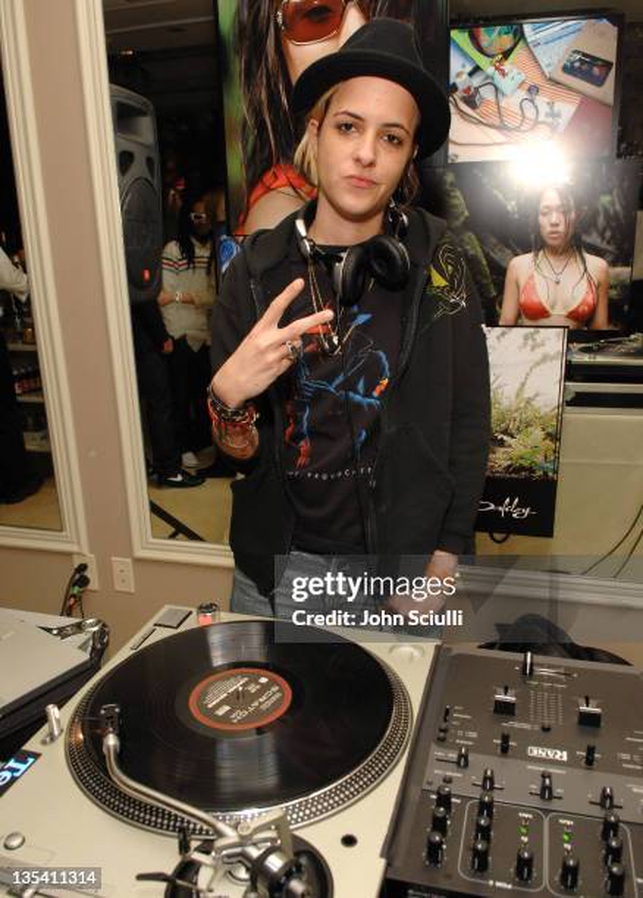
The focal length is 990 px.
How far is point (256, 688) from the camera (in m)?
1.060
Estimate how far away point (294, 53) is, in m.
1.741
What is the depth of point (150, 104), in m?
1.875
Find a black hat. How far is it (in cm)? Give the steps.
Location: (386, 63)
Edge pixels: (323, 56), (448, 101)
Span in pixels = sqrt((448 - 323)^2 + (101 - 56)^2) = 133 px
Physical span: about 18.1 cm
Depth = focal length * physical span / span in pixels = 990 * 18.1 / 133 = 134.7 cm
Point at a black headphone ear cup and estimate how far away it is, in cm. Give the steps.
Location: (351, 275)
Edge pixels: (345, 304), (358, 247)
Span in pixels = sqrt((358 - 345)^2 + (304 - 247)^2) = 58 px
Physical span: about 7.8 cm
Depth = focal length * physical span / span in pixels = 990 * 7.8 / 58 = 133.1 cm
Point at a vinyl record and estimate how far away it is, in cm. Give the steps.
Location: (244, 718)
Edge pixels: (71, 732), (405, 706)
Span in pixels = sqrt((405 - 71)^2 + (732 - 706)^2) = 335 px
Physical span: about 34.8 cm
Depth = focal length * physical span / span in pixels = 990 * 34.8 / 335 = 102.8 cm
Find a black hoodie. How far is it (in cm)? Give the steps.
Location: (408, 421)
Edge pixels: (370, 550), (414, 210)
Span in pixels = sqrt((414 - 370)^2 + (550 - 210)^2) = 343 px
Physical span: about 48.9 cm
Depth = focal length * physical span / span in pixels = 990 * 48.9 / 343 = 141.1 cm
